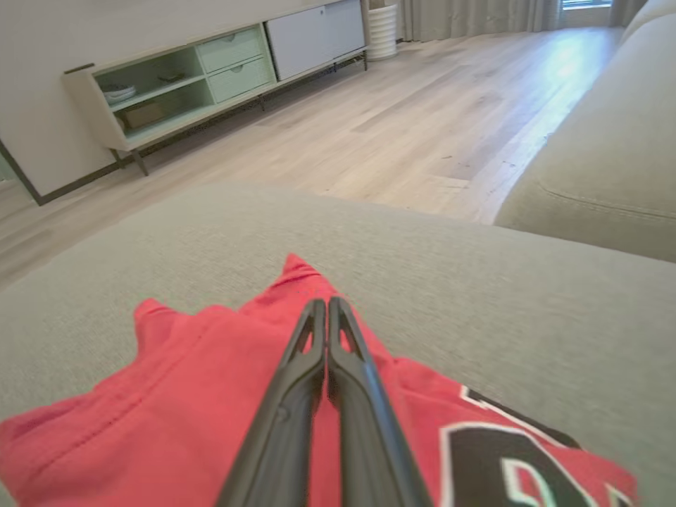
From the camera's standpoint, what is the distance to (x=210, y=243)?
33.9 centimetres

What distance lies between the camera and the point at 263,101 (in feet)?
7.86

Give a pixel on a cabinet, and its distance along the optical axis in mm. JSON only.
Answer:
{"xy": [188, 77], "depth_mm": 1878}

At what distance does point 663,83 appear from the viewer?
20.39 inches

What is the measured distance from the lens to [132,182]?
1717 millimetres

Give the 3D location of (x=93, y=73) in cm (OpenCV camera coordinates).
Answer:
(-111.1, -82.0, 155.9)

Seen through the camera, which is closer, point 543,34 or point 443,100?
point 443,100

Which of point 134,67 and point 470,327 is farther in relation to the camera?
point 134,67

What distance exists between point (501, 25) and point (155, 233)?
357.9 centimetres

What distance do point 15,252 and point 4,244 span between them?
0.514ft

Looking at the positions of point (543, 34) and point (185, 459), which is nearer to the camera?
point (185, 459)

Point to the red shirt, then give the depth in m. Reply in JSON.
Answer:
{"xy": [167, 395], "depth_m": 0.146}

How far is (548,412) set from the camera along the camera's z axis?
15.2cm

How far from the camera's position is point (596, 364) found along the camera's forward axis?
16.9 centimetres

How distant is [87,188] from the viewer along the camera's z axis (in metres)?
1.79

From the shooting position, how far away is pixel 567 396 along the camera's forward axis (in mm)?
157

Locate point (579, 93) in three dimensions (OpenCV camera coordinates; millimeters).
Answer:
(1059, -703, 1595)

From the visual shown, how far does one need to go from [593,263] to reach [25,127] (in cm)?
224.6

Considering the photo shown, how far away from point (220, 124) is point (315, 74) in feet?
3.46
